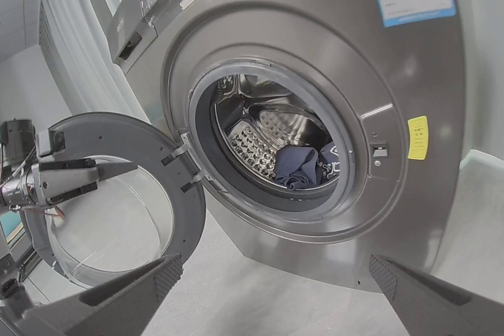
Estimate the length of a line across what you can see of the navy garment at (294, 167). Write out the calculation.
Actual span ≈ 12.2 cm
Edge pixels: (275, 165), (321, 170)
Span in the image = √((321 - 275)² + (170 - 165)²) = 46 px
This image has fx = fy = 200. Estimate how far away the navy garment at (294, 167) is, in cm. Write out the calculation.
Depth = focal length · actual span / span in the image = 200 · 12.2 / 46 = 53.0 cm
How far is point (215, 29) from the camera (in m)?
0.242
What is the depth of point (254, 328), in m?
0.483
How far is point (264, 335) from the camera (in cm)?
45.5
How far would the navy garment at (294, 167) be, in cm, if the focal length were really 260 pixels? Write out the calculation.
Depth = focal length · actual span / span in the image = 260 · 12.2 / 46 = 69.0 cm
